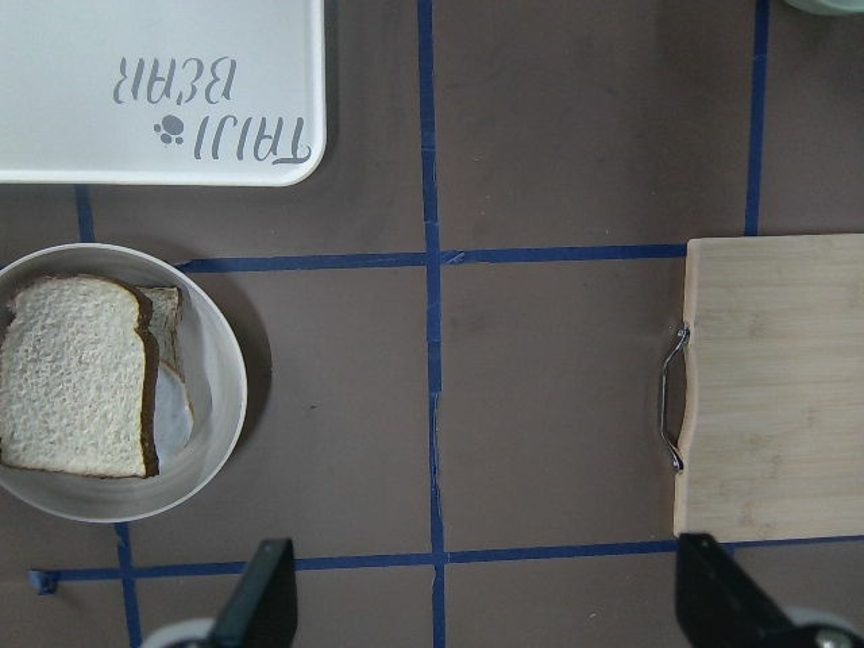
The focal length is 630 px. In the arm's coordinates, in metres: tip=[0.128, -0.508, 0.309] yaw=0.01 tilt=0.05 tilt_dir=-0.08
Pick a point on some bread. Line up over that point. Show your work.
Bread: pixel (78, 351)
Spot straight below the gripper: (432, 354)
Offset right in the image ~ -0.247 m
Offset up in the image ~ 0.012 m
Image right, in the arm's axes = (cos(yaw), sin(yaw)) = (cos(0.01), sin(0.01)) = (1.000, 0.010)
Image up, in the arm's axes = (-sin(yaw), cos(yaw)) = (-0.010, 1.000)
Move = offset right * image right + offset up * image up = -0.247 * (1.000, 0.010) + 0.012 * (-0.010, 1.000) = (-0.247, 0.010) m
New position = tip + move = (0.128, -0.508) + (-0.247, 0.010) = (-0.119, -0.498) m
Length of the move = sqrt((-0.247)**2 + 0.010**2) = 0.247 m
Lined up already (within 0.02 m)? 0.247 >= 0.02, so no
